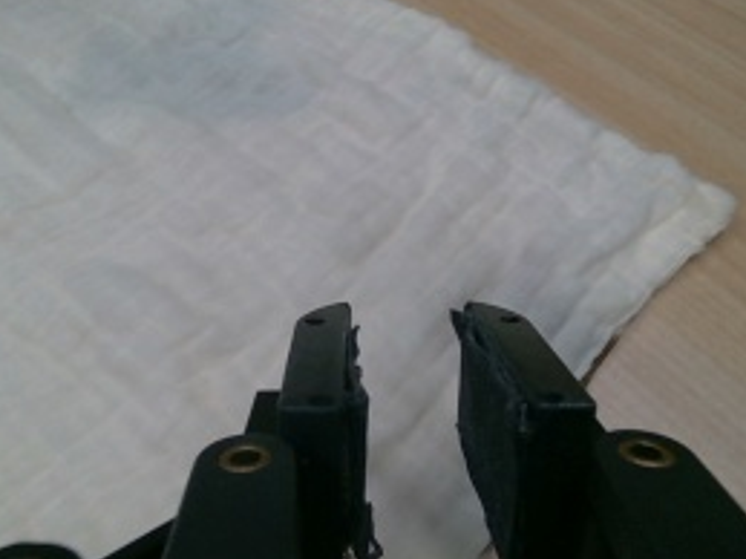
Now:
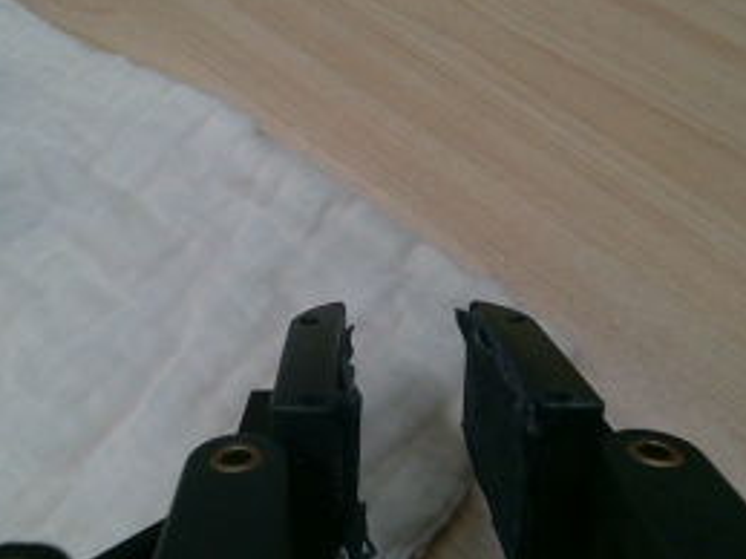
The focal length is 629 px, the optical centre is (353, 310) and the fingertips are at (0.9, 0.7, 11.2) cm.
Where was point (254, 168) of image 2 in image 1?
[473, 70]
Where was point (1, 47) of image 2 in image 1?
out of view
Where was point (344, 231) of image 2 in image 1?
[546, 117]
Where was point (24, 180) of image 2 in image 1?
[292, 72]
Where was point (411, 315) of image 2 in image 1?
[602, 177]
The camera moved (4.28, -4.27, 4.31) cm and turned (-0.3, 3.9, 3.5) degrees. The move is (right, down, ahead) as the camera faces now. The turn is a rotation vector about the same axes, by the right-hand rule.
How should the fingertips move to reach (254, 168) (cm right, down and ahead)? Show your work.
Same point in image 1: (473, 70)
Lens distortion: small
Corrected for the turn = (473, 70) rotated by (0.3, -3.9, -3.5) degrees = (415, 63)
Parallax in x = 415 - 254 = 161 px
Pixels from centre = 415 - 353 = 62 px
Depth = (focal length * move right - pixels from centre * move ahead) / parallax = (629 * 4.28 - 62 * 4.31) / 161 = (2692.12 - 267.22) / 161 = 2424.9 / 161 = 15.1 cm
Right of the camera = (x - centre x) * depth / focal length = (254 - 353) * 15.1 / 629 = -2.4 cm
Down from the camera = (y - centre y) * depth / focal length = (168 - 310) * 15.1 / 629 = -3.4 cm
From the fingertips = (right, down, depth) - fingertips = (-2.4, -3.4, 15.1) - (0.9, 0.7, 11.2) = (-3.3, -4.1, 3.9) cm
Between the fingers? no
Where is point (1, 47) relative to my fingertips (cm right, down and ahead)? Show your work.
Same point in image 1: out of view, so can't triangulate
Estimated depth ~ 17.1 cm
Right of the camera = (x - centre x) * depth / focal length = (1 - 353) * 17.1 / 629 = -9.6 cm
Down from the camera = (y - centre y) * depth / focal length = (47 - 310) * 17.1 / 629 = -7.1 cm
From the fingertips = (right, down, depth) - fingertips = (-9.6, -7.1, 17.1) - (0.9, 0.7, 11.2) = (-10.5, -7.8, 5.9) cm
Between the fingers? no
